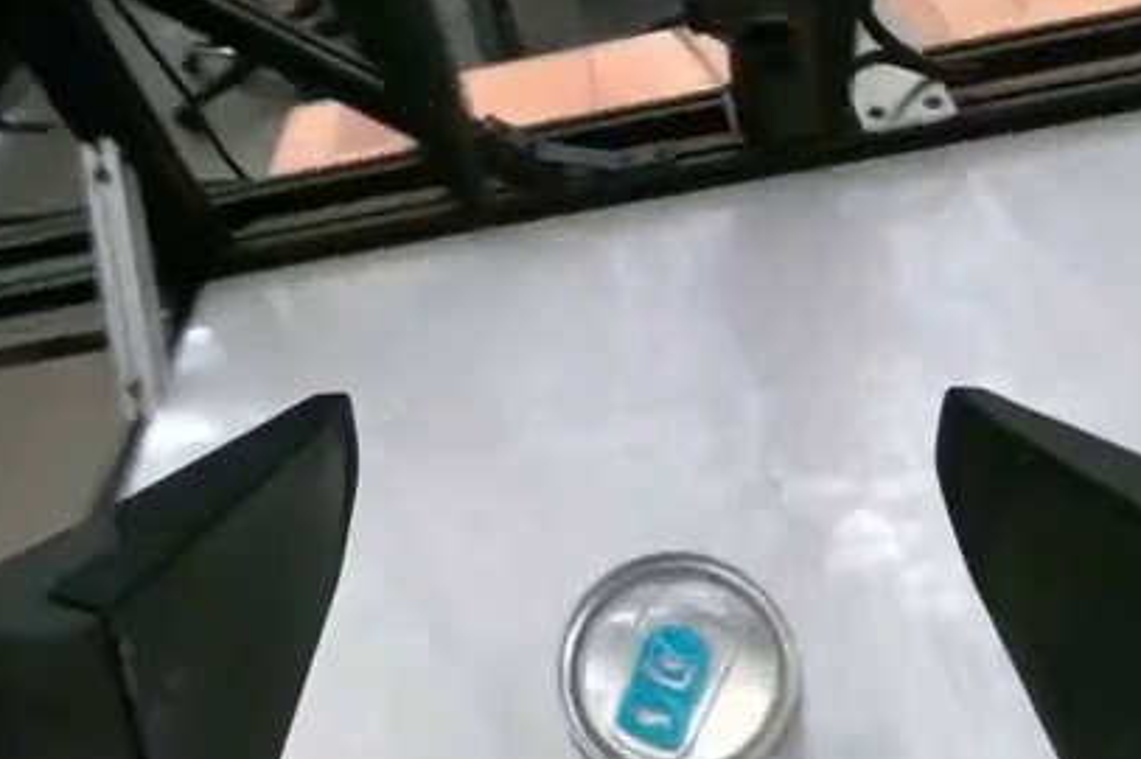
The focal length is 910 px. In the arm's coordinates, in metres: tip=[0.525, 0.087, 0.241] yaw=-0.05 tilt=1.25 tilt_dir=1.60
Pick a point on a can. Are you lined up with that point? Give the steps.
Can: at (679, 670)
Going straight down, the gripper lands: below the picture
Error right in the picture ~ -0.008 m
Error up in the picture ~ 0.024 m
Picture right, in the arm's axes = (cos(yaw), sin(yaw)) = (cos(-0.05), sin(-0.05)) = (0.999, -0.050)
Picture up, in the arm's axes = (-sin(yaw), cos(yaw)) = (0.050, 0.999)
Move = error right * picture right + error up * picture up = -0.008 * (0.999, -0.050) + 0.024 * (0.050, 0.999) = (-0.007, 0.024) m
Target = tip + move = (0.525, 0.087) + (-0.007, 0.024) = (0.518, 0.111) m
Length of the move = sqrt((-0.007)**2 + 0.024**2) = 0.025 m
Lined up (within 0.02 m)? 0.025 >= 0.02, so no
